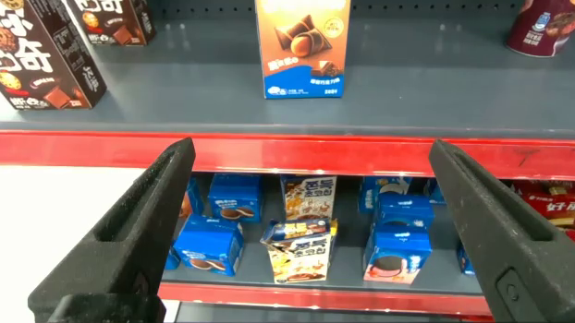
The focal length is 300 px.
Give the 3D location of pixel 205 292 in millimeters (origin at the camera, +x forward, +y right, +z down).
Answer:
(603, -164, 260)

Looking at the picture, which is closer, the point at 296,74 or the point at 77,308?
the point at 77,308

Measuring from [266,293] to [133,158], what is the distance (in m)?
0.401

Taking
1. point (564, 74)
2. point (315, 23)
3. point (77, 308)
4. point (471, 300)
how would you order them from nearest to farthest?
1. point (77, 308)
2. point (315, 23)
3. point (564, 74)
4. point (471, 300)

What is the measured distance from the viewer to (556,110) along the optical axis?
0.302m

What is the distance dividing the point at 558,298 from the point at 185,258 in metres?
0.611

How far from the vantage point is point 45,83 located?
0.305m

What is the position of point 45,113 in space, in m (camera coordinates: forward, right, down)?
(0.321, -0.255, -0.050)

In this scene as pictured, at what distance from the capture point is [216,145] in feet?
0.957

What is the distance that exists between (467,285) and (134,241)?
25.84 inches

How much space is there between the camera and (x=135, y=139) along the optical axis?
0.984ft

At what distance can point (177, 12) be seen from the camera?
48.1 centimetres

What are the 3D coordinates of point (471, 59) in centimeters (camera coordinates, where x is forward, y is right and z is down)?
(37.8, 22.4, -12.5)

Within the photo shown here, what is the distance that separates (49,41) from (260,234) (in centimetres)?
49.8

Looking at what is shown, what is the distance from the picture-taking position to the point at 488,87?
334 millimetres

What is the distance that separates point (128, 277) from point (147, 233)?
1.3cm

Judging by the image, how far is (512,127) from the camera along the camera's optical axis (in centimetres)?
28.2

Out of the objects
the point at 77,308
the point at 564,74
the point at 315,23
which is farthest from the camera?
the point at 564,74

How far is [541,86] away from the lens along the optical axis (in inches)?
13.16

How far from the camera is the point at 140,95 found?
33.7cm

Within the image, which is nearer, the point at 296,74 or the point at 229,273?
the point at 296,74

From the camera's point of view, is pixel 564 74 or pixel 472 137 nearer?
pixel 472 137

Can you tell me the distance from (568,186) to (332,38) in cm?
59.9
